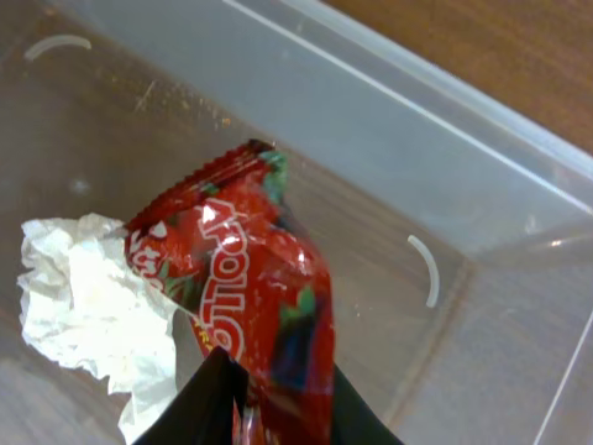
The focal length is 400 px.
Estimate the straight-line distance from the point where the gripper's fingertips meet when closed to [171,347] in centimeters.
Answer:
9.1

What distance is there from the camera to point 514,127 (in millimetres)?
136

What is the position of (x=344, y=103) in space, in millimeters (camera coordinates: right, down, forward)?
(19, -49, 166)

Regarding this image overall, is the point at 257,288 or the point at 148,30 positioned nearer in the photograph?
the point at 257,288

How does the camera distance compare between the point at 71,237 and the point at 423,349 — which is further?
the point at 423,349

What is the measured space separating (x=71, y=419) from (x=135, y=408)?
0.192ft

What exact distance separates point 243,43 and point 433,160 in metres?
0.09

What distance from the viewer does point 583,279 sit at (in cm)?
14.3

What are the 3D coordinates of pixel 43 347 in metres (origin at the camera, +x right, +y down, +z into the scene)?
(-0.121, 0.060, 0.183)

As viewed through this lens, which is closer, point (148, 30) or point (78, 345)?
point (78, 345)

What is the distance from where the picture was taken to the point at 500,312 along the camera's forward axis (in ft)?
0.67

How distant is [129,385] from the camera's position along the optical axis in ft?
0.60

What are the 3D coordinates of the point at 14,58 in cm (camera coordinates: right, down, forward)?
(-16.8, -9.7, 22.6)

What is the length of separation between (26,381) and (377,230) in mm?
199

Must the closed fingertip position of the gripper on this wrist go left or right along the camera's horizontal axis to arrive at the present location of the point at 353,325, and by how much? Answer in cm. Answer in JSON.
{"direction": "right", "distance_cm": 3.7}

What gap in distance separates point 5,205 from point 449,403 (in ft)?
0.84

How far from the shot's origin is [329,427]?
67mm

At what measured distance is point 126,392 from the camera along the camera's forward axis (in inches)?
7.33

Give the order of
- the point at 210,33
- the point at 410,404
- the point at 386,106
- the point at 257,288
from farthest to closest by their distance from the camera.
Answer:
1. the point at 410,404
2. the point at 210,33
3. the point at 386,106
4. the point at 257,288

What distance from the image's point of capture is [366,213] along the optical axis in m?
0.22

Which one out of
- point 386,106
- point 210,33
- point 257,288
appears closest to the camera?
point 257,288

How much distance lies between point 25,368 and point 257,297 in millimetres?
185

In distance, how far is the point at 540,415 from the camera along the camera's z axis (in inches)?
7.87

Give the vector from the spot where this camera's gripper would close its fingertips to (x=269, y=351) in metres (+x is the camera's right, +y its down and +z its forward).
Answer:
(0.002, -0.010, -0.020)

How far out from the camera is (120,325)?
0.16 meters

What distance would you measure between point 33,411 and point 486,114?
24.3 cm

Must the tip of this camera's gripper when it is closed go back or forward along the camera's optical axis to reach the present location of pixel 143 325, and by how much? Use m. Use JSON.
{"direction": "forward", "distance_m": 0.069}
